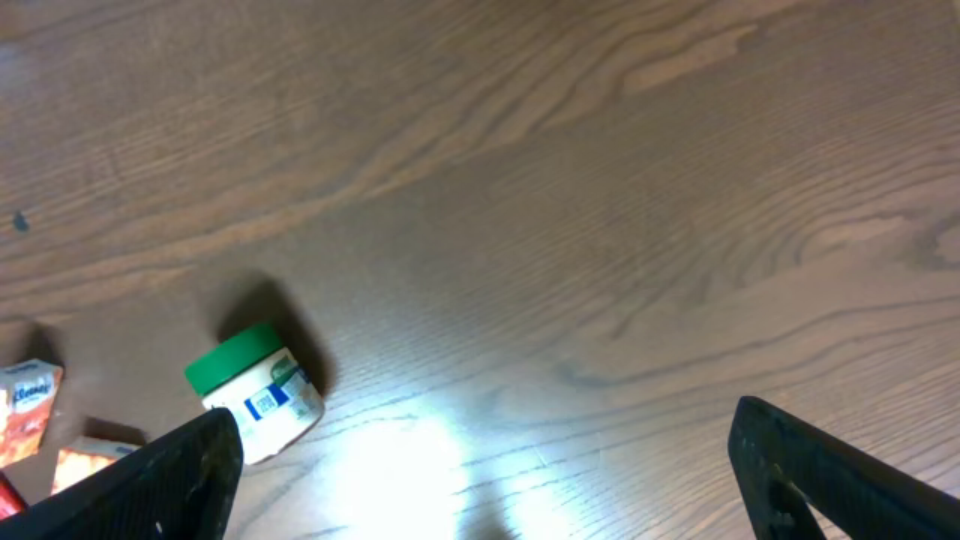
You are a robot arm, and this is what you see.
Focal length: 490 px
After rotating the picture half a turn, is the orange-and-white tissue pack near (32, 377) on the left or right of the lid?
right
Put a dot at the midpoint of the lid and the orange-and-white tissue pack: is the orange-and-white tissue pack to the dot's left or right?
left
